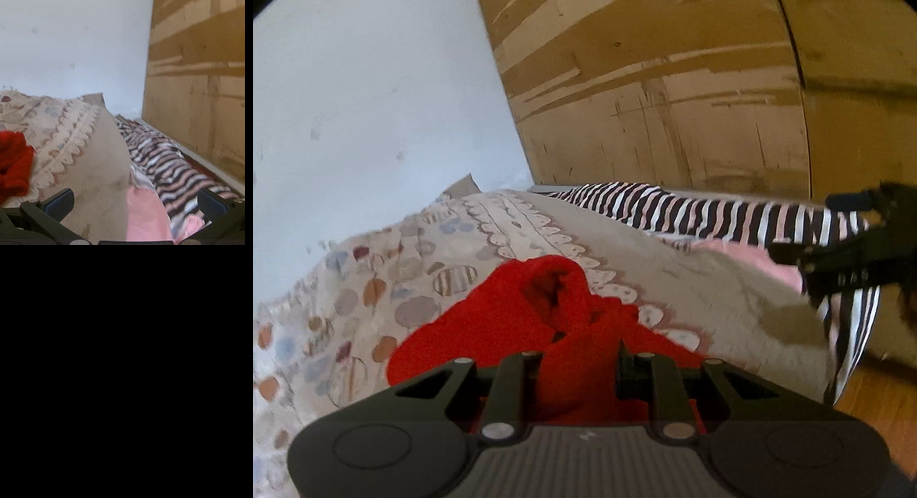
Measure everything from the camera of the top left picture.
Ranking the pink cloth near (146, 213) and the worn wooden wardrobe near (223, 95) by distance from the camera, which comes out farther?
The worn wooden wardrobe.
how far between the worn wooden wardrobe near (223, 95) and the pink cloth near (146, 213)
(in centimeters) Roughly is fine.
57 cm.
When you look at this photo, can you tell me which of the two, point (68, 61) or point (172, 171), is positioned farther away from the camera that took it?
Point (68, 61).
